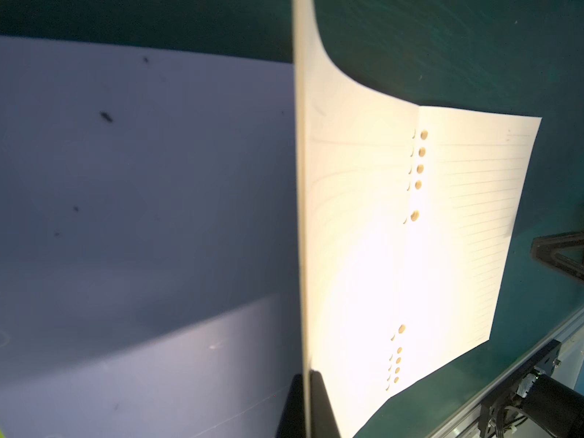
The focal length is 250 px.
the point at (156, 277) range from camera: 10.9 centimeters.
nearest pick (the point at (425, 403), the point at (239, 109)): The point at (239, 109).
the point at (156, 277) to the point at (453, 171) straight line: 18.7 centimeters.
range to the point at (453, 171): 16.4 centimeters.
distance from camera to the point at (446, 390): 24.5 centimeters.
